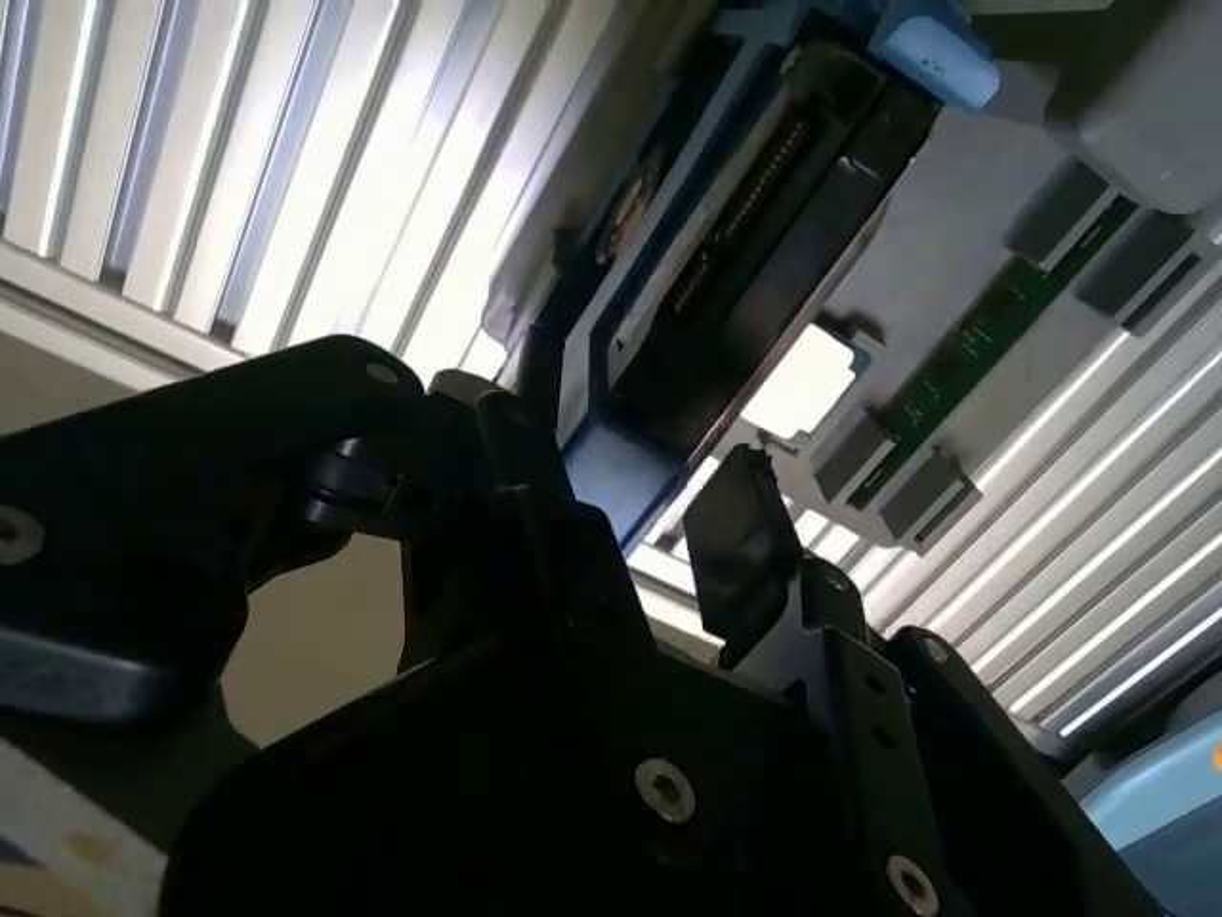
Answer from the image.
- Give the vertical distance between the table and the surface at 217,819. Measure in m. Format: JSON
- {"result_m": 0.233}
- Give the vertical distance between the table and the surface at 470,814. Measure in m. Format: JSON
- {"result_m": 0.227}
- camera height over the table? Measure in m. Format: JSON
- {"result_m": 0.265}
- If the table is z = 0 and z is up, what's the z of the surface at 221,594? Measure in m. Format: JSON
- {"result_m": 0.214}
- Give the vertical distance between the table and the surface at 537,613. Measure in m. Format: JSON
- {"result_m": 0.205}
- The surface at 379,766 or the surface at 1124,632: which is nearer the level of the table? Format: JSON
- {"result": "surface at 1124,632"}
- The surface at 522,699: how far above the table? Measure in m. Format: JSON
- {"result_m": 0.213}
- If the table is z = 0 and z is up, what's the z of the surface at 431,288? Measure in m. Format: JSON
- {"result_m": 0.000}
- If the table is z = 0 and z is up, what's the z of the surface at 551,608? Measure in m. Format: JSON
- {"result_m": 0.205}
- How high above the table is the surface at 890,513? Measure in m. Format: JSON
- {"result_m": 0.018}
